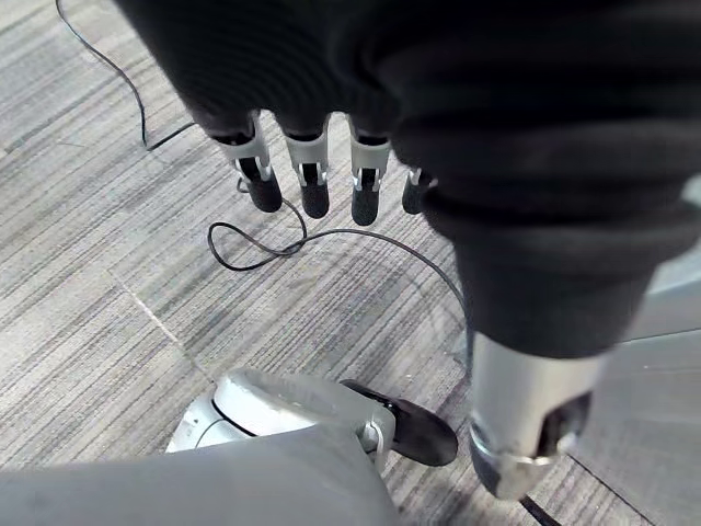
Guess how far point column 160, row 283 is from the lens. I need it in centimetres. 51.4 centimetres.
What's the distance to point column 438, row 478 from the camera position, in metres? 0.453 metres.
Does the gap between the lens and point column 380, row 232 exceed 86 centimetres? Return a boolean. False
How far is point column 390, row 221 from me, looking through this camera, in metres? 0.560 metres.
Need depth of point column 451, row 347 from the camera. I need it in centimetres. 50.3 centimetres.
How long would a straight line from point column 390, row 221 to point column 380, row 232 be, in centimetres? 2.7 centimetres.
